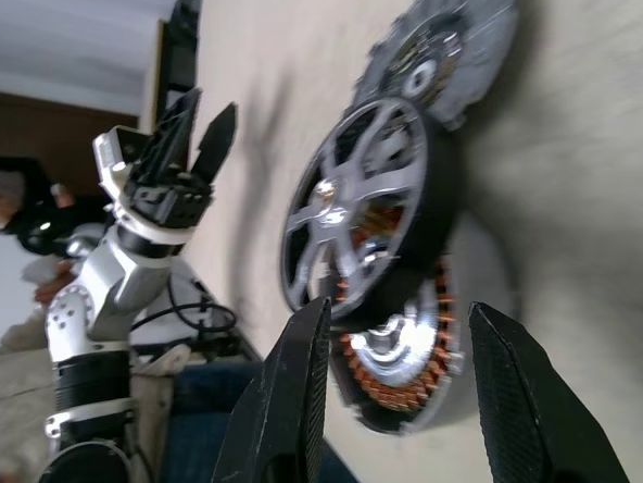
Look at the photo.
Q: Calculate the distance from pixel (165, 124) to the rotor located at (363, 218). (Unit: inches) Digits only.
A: 9.9
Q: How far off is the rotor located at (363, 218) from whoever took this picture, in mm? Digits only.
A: 137
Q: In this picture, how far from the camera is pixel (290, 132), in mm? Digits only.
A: 331
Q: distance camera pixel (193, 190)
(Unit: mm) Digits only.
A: 328
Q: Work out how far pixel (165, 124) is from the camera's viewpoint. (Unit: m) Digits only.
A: 0.333
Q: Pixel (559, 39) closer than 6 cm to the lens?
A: No
